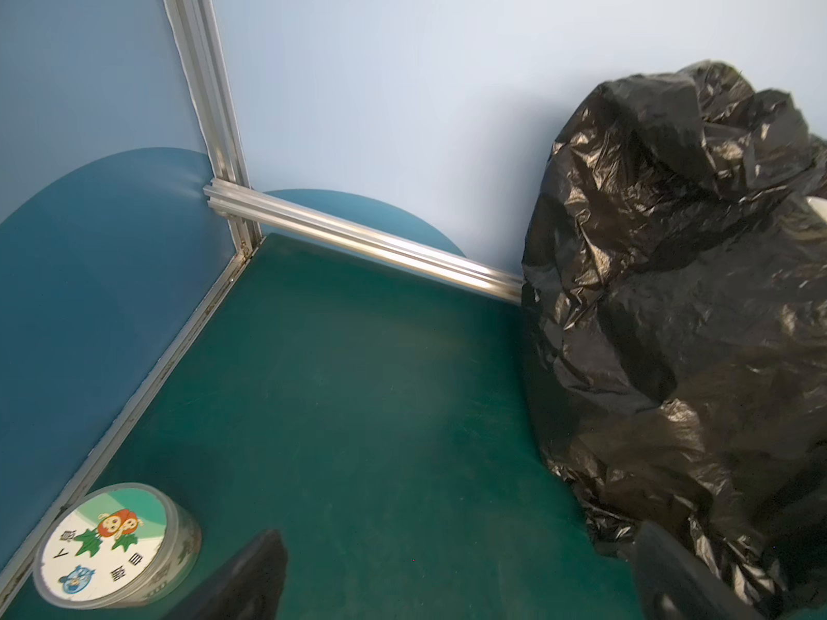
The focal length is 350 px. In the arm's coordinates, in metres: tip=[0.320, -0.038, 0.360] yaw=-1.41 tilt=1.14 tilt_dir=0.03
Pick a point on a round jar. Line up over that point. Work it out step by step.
Round jar: pixel (118, 552)
Where the gripper would land: (366, 599)
Error right in the image ≈ -0.200 m
Error up in the image ≈ 0.026 m
Image right, in the arm's axes = (cos(yaw), sin(yaw)) = (cos(-1.41), sin(-1.41)) = (0.160, -0.987)
Image up, in the arm's axes = (-sin(yaw), cos(yaw)) = (0.987, 0.160)
Move = error right · image right + error up · image up = -0.200 · (0.160, -0.987) + 0.026 · (0.987, 0.160) = (-0.006, 0.202) m
Goal = tip + move = (0.320, -0.038) + (-0.006, 0.202) = (0.314, 0.164) m
Length of the move = √((-0.006)² + 0.202²) = 0.202 m
Lined up already (within 0.02 m)? 0.202 ≥ 0.02, so no
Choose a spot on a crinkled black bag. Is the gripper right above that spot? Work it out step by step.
Crinkled black bag: pixel (745, 390)
Where the gripper would land: (366, 599)
Error right in the image ≈ 0.229 m
Error up in the image ≈ 0.102 m
Image right, in the arm's axes = (cos(yaw), sin(yaw)) = (cos(-1.41), sin(-1.41)) = (0.160, -0.987)
Image up, in the arm's axes = (-sin(yaw), cos(yaw)) = (0.987, 0.160)
Move = error right · image right + error up · image up = 0.229 · (0.160, -0.987) + 0.102 · (0.987, 0.160) = (0.137, -0.210) m
Goal = tip + move = (0.320, -0.038) + (0.137, -0.210) = (0.457, -0.248) m
Length of the move = √(0.137² + (-0.210)²) = 0.251 m
Lined up (within 0.02 m)? 0.251 ≥ 0.02, so no
